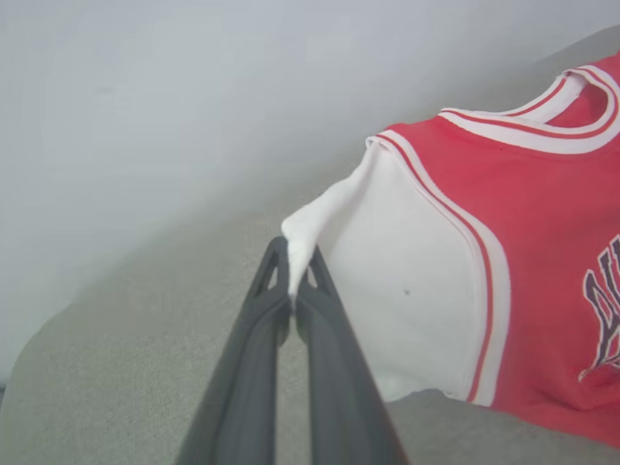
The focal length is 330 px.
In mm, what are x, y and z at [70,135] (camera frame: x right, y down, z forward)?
(-344, -139, 449)

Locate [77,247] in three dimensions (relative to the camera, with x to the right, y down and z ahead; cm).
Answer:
(-42.0, 2.7, 57.6)

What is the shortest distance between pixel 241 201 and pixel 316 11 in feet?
1.107

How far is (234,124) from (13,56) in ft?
0.939

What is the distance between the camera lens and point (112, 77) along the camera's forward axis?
41.8cm

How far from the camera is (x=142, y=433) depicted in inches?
11.16

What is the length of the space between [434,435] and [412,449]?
19mm

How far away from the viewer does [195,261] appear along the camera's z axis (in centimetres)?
40.9

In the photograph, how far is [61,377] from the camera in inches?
13.80

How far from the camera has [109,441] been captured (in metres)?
0.287

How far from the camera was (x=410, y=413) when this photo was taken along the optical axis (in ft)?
0.798

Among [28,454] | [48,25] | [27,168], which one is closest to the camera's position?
[28,454]

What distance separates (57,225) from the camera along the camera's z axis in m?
0.534

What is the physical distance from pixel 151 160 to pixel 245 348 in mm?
525

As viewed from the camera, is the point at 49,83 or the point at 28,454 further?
the point at 49,83

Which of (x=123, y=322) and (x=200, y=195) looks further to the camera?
(x=200, y=195)

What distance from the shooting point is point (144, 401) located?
0.302m

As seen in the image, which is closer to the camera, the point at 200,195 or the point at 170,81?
the point at 170,81

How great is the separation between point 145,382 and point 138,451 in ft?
0.196

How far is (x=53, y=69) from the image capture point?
0.390m

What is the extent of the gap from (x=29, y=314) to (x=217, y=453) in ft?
2.712

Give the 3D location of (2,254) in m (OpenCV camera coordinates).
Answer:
(-0.534, 0.039, 0.539)

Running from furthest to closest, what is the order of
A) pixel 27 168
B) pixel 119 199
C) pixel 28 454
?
1. pixel 119 199
2. pixel 27 168
3. pixel 28 454
